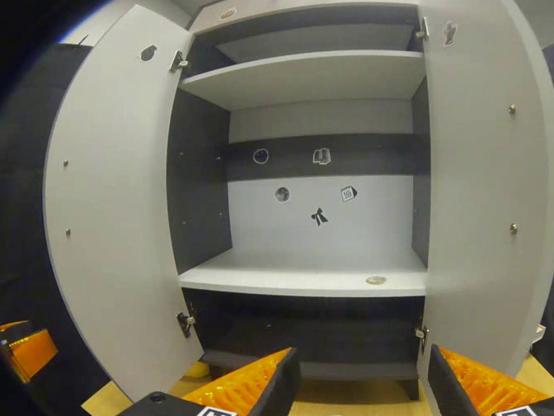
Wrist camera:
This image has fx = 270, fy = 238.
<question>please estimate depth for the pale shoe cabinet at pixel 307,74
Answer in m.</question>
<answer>Approx. 0.485m</answer>
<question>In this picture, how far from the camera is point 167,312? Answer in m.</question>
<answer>Approx. 0.427m</answer>
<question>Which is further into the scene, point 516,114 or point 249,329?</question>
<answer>Point 249,329</answer>
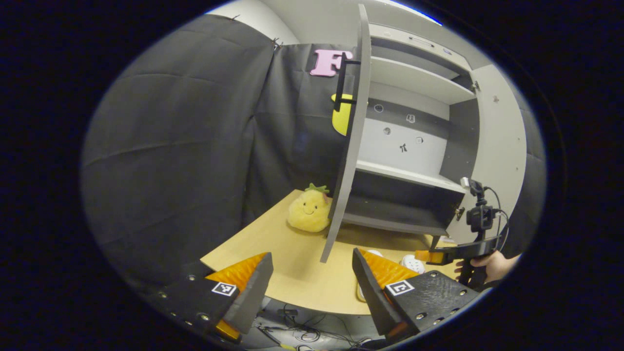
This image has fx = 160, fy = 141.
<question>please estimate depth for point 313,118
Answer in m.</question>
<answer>Approx. 0.887m</answer>
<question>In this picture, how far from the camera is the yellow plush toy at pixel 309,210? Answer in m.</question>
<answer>Approx. 0.571m</answer>
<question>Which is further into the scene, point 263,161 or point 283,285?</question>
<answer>Point 263,161</answer>
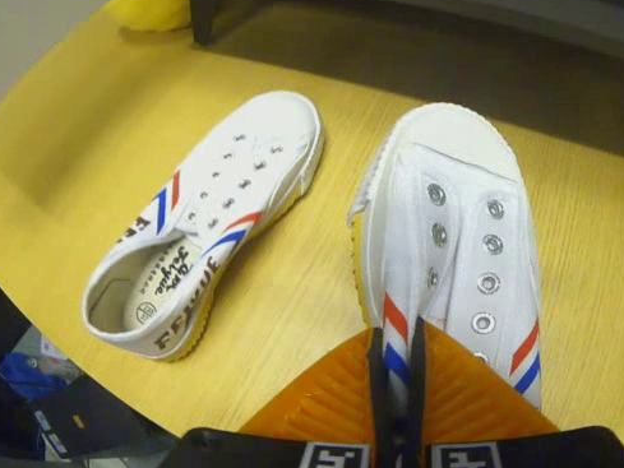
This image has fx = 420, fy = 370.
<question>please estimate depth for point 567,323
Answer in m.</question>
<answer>Approx. 0.205m</answer>
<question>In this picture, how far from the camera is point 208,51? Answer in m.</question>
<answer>Approx. 0.358m</answer>
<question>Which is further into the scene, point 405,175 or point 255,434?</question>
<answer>Point 405,175</answer>
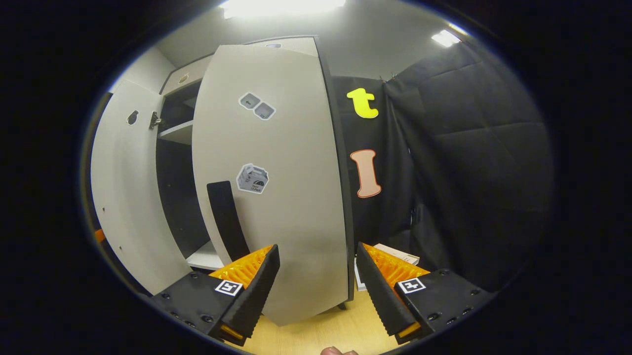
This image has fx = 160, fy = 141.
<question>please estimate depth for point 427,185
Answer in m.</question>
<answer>Approx. 0.772m</answer>
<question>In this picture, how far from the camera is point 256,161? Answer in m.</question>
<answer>Approx. 0.256m</answer>
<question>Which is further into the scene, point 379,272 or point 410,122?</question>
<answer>Point 410,122</answer>
